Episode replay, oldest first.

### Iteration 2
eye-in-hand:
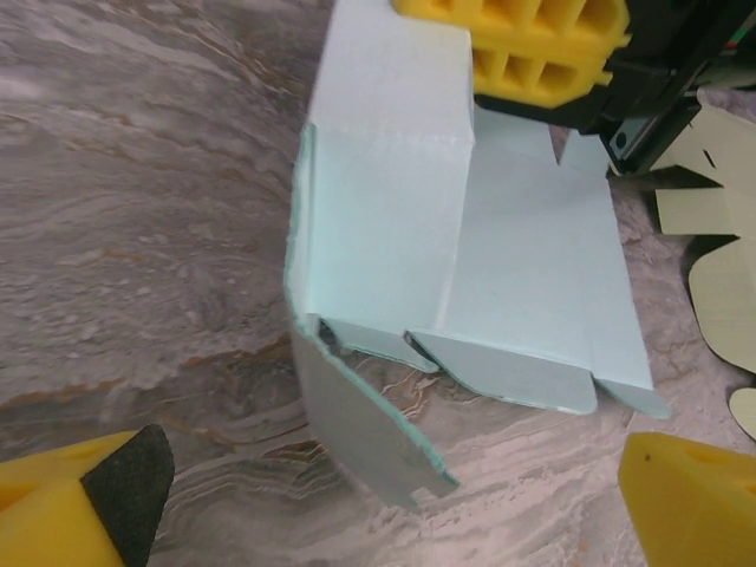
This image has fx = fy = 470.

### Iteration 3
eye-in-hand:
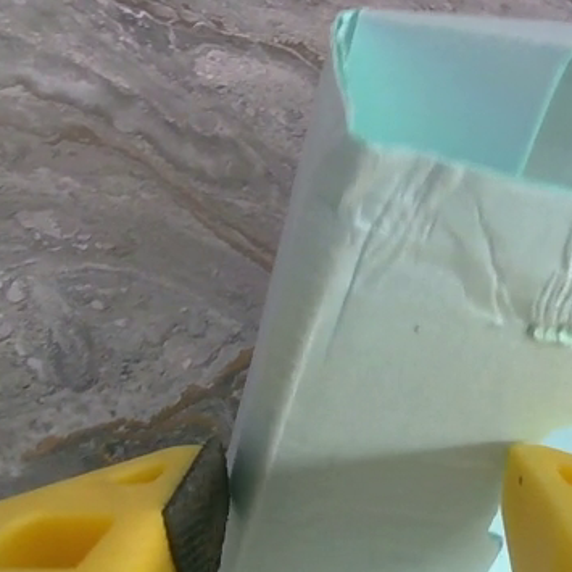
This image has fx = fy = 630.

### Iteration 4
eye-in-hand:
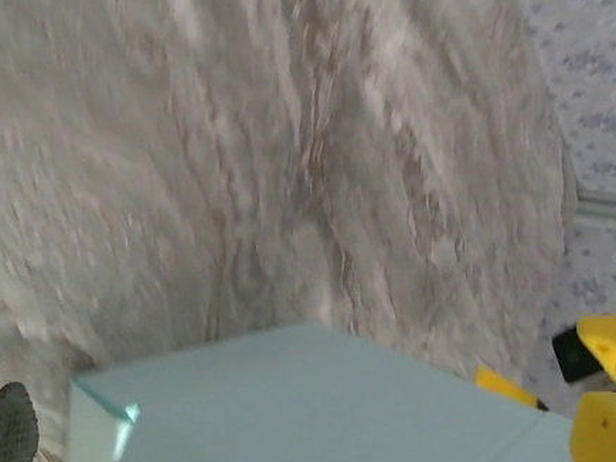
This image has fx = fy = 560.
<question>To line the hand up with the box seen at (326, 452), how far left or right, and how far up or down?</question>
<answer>To face the box seen at (326, 452) head-on, the hand should translate 1 cm to the right and 8 cm down.</answer>
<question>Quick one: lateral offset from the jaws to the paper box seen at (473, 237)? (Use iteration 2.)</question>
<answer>The TCP must translate sideways to align with the paper box seen at (473, 237), by 4 cm to the right.</answer>
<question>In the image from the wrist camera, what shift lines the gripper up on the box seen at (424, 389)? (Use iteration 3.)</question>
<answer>You point straight at the box seen at (424, 389) after moving 1 cm to the right and 2 cm up.</answer>
